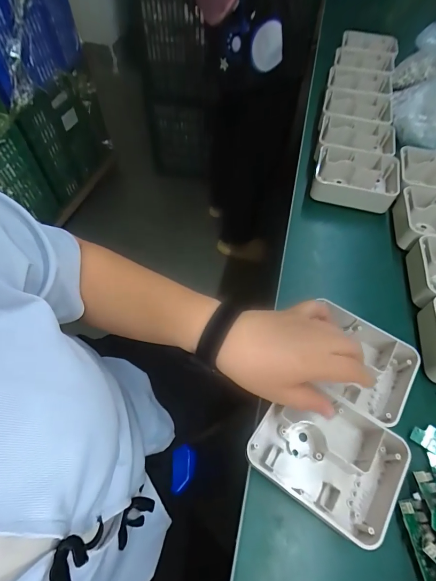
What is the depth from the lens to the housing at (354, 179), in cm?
51.1
